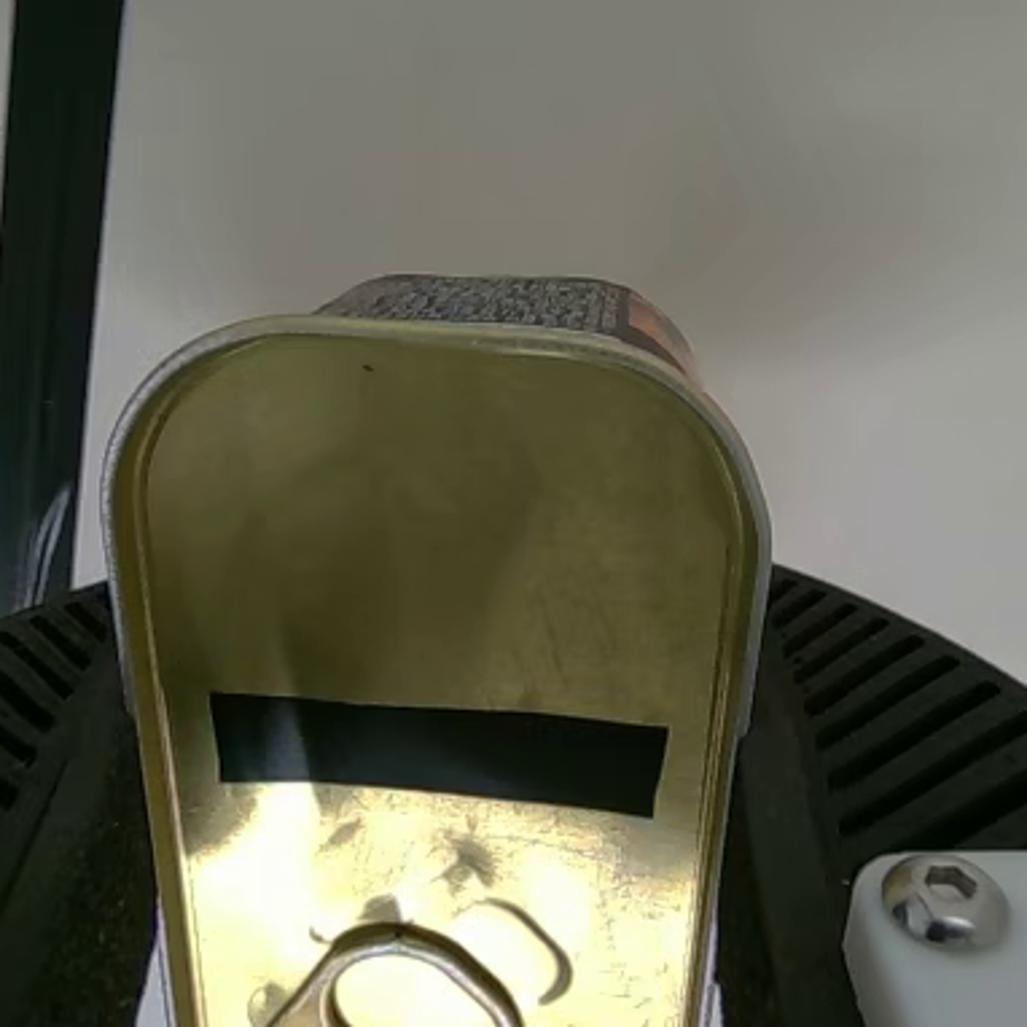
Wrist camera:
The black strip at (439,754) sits 95 millimetres from the camera.
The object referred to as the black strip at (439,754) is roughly 41 millimetres long.
